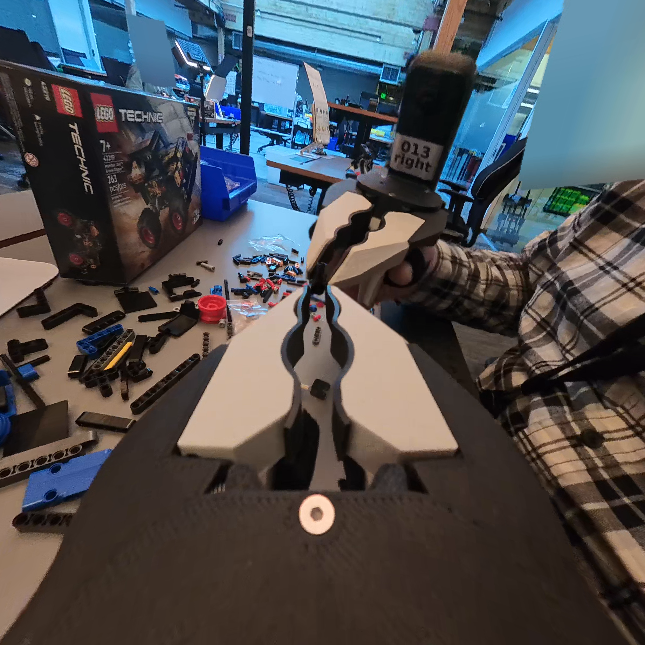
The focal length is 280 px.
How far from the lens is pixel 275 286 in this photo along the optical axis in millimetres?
400

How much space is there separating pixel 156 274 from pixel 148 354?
0.155m

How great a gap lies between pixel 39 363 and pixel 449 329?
428 millimetres

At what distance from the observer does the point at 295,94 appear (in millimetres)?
4783

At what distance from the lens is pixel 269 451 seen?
6.9 cm

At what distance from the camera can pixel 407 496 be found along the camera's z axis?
0.052 metres

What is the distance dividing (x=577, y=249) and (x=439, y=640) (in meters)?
0.338

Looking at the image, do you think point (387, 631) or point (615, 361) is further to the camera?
point (615, 361)

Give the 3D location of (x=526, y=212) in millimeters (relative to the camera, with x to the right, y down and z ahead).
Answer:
(2881, -1583, 4029)

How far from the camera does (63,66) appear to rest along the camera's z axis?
3453 mm

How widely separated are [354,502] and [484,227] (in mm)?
4763

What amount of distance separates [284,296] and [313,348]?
0.340 feet

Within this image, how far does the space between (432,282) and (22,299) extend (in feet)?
1.419

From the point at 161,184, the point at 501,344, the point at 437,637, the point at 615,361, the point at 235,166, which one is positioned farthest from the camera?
the point at 501,344

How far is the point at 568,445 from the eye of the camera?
19.3cm

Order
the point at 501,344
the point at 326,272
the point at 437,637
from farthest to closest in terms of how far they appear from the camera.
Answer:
1. the point at 501,344
2. the point at 326,272
3. the point at 437,637

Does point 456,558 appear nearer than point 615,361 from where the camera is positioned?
Yes

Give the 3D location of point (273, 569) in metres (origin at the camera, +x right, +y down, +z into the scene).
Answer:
(-0.008, 0.037, 0.044)

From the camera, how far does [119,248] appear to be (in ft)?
1.017

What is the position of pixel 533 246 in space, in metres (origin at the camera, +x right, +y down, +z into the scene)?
(0.260, -0.096, 0.351)

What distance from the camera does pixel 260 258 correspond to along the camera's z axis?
467 mm

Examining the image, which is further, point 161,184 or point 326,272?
point 161,184

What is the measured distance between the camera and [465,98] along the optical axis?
186mm
